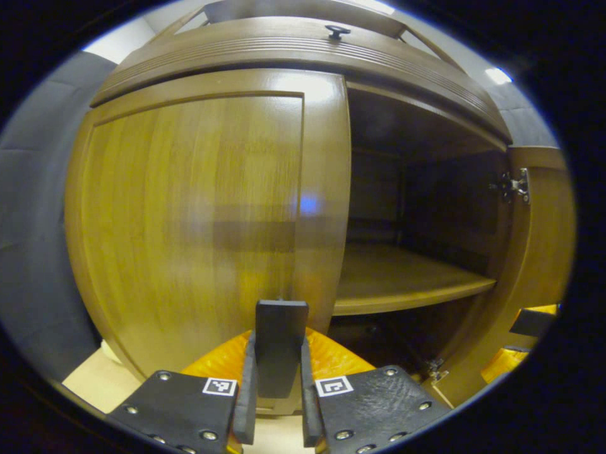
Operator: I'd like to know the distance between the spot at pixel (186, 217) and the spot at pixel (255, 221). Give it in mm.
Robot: 52
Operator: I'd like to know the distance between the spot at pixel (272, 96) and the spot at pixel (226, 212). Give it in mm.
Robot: 107
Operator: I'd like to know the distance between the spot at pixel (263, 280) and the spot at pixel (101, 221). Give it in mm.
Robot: 162
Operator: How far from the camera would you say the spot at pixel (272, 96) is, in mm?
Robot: 122
